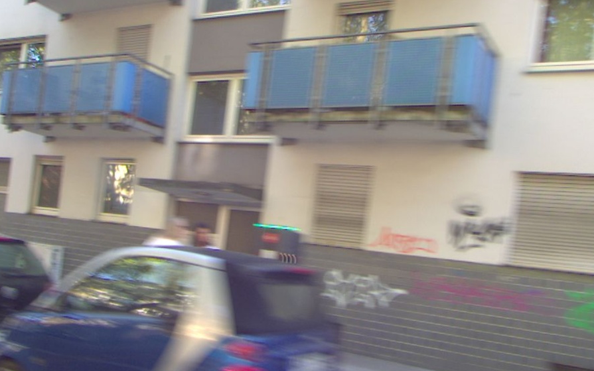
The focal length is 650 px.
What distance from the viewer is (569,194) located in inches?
383

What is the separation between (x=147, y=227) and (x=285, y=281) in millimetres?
9531

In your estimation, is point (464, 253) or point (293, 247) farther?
point (464, 253)

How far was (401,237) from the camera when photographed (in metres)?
10.8

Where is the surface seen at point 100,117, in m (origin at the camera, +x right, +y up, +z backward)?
(-3.80, 1.24, -12.68)

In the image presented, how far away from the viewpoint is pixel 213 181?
42.4 feet

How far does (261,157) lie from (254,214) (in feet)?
3.38

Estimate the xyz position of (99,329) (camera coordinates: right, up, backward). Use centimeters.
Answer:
(-137, -95, -438)

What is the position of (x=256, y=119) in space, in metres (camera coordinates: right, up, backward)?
(-0.67, 1.03, -10.92)

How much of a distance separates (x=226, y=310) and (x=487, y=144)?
23.8 feet

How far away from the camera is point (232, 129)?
515 inches

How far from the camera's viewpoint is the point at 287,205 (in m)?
11.9

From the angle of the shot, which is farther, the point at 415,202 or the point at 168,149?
the point at 168,149

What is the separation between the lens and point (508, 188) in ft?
33.1

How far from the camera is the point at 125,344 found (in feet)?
13.9

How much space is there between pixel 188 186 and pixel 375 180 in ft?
11.0

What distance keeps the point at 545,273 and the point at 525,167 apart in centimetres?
154

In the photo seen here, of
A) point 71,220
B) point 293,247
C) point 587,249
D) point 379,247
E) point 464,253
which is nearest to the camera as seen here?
point 293,247

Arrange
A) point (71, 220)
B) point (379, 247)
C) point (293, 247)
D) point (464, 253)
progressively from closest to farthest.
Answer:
point (293, 247) → point (464, 253) → point (379, 247) → point (71, 220)

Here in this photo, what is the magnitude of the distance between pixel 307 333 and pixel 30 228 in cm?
1257

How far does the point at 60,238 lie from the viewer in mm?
14654

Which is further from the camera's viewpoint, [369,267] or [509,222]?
[369,267]

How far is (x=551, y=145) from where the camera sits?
990 centimetres
